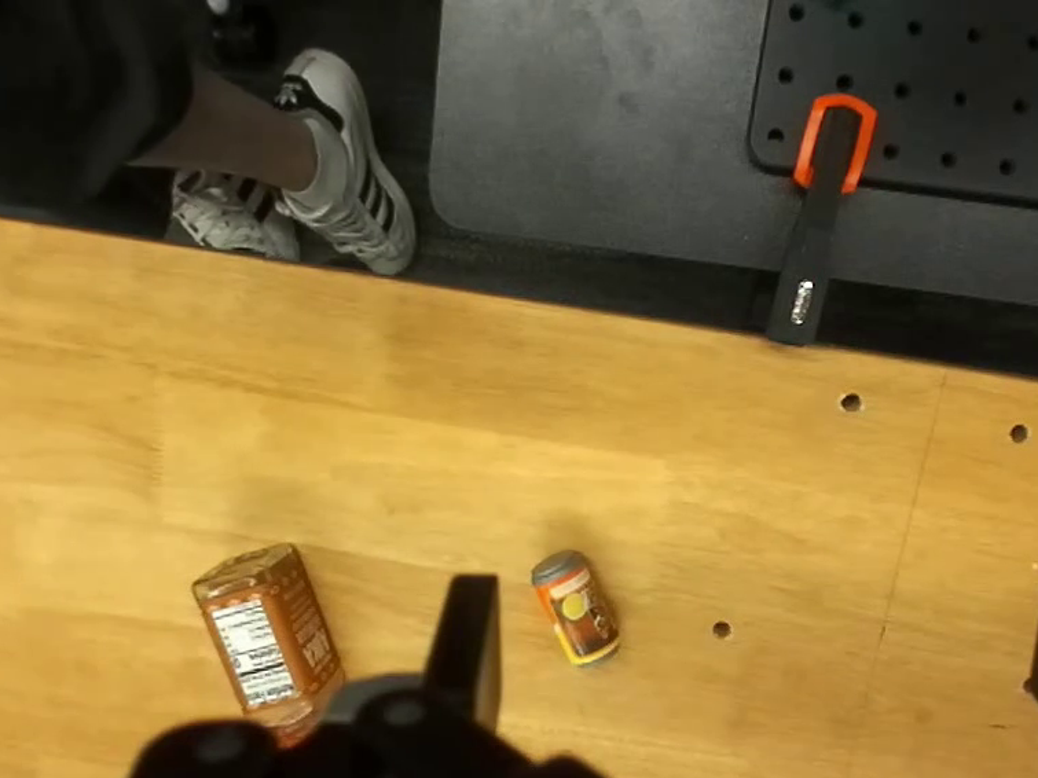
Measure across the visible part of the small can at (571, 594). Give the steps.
Physical size ~ 5.8 cm
Opposite edges: (553, 554), (601, 659)
Size in pixels = sqrt((601 - 553)**2 + (659 - 554)**2) = 115 px
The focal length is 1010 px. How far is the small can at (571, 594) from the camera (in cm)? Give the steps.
Depth = focal length * physical size / size in pixels = 1010 * 5.8 / 115 = 50.9 cm
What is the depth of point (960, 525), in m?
0.495
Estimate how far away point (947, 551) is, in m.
0.499
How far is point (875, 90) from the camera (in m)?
0.446
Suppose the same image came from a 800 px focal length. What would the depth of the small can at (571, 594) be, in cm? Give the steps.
Depth = focal length * physical size / size in pixels = 800 * 5.8 / 115 = 40.3 cm
